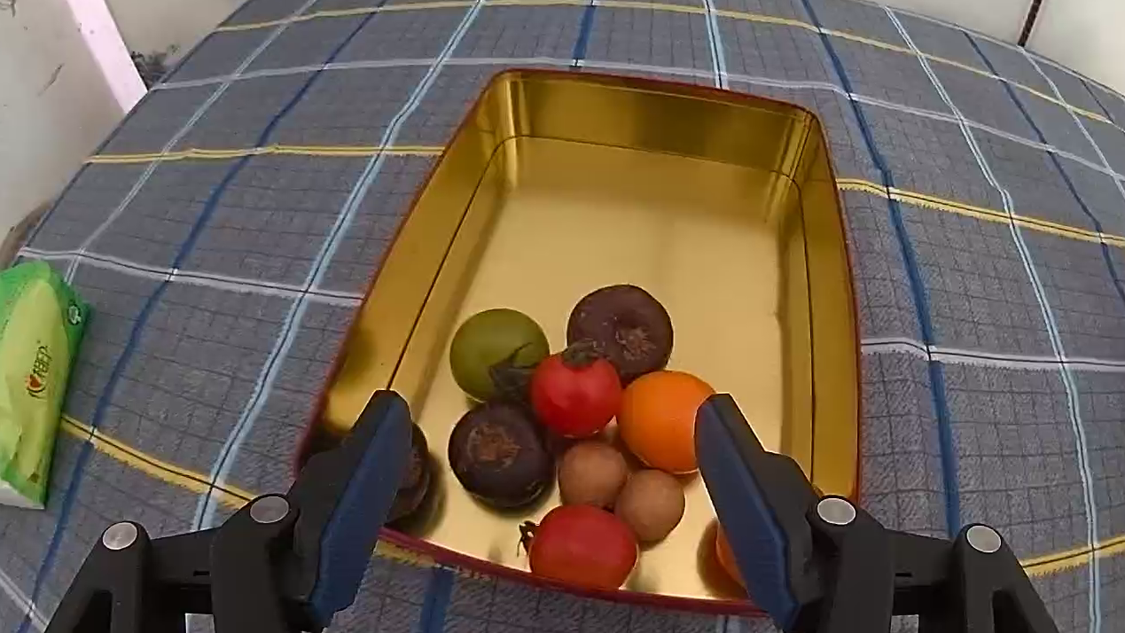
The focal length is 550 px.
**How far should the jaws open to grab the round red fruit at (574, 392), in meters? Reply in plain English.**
A grasp on the round red fruit at (574, 392) requires a jaw opening of about 0.031 metres.

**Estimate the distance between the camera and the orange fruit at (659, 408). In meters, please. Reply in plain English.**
The picture puts the orange fruit at (659, 408) at a depth of 0.178 metres.

